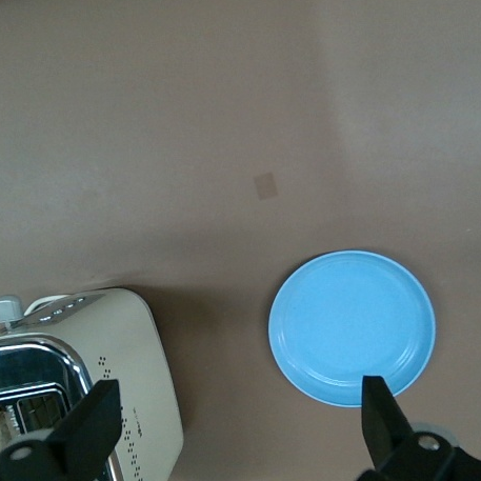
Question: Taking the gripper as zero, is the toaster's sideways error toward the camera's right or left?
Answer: left

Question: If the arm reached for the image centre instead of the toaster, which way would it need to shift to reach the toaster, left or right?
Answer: left

